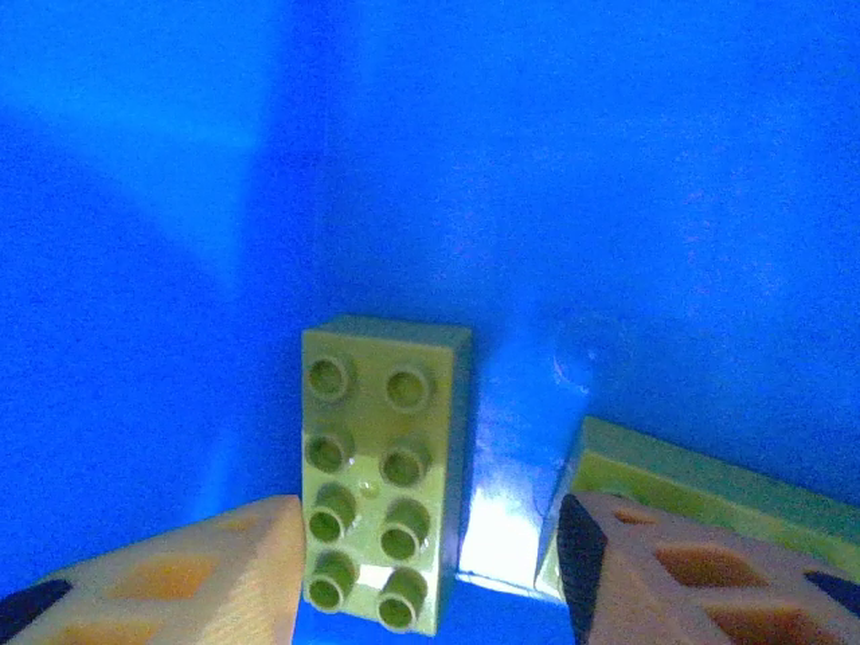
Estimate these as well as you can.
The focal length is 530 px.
To pan the camera from the studs-up lime brick at (x=383, y=382) toward the lime green lego at (x=637, y=466), which way should it turn, right or left?
Right.

After a horizontal flip (left swapped with right), which half of the image would the lime green lego at (x=637, y=466) be in, left or right?
Left.

